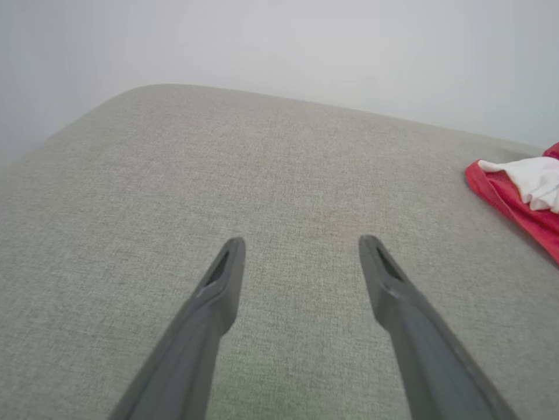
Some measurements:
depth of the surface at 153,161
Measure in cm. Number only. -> 28.5
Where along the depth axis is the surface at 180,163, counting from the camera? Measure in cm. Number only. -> 28.2
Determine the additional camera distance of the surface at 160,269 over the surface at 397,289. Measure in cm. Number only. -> 12.4
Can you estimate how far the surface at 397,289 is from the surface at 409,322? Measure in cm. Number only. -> 0.9
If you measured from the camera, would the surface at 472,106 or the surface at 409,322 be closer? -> surface at 409,322
